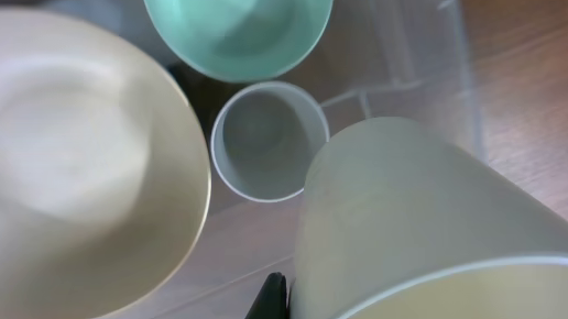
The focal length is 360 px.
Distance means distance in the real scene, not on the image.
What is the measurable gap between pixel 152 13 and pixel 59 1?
0.097 metres

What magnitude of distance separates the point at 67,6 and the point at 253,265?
0.267 metres

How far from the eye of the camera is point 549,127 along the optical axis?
0.371 m

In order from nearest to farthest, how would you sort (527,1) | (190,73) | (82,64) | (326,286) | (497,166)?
(326,286) → (82,64) → (190,73) → (527,1) → (497,166)

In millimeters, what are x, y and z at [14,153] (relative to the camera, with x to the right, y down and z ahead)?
(-195, -4, 264)

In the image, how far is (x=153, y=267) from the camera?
259 mm

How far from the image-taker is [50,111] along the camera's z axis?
262mm

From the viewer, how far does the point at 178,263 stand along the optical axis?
0.818 feet

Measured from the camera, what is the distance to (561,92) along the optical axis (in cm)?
36.3

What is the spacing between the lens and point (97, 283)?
0.873 feet

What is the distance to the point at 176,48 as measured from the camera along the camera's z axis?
0.764 ft

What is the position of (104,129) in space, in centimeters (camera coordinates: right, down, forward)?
(-13.5, -2.3, 27.2)

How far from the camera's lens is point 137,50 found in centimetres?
22.6

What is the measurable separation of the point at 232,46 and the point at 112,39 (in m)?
0.085

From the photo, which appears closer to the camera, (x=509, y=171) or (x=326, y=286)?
(x=326, y=286)

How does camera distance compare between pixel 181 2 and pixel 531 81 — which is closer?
pixel 181 2

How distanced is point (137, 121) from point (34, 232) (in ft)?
0.378

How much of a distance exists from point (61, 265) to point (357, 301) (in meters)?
0.283

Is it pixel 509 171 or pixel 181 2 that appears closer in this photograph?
pixel 181 2

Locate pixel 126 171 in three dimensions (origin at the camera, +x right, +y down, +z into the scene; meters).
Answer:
(-0.122, 0.009, 0.281)

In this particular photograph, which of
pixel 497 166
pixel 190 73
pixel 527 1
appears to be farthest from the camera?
pixel 497 166

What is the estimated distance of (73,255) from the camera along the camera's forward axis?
279 mm

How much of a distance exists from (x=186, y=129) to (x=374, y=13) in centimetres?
19.2
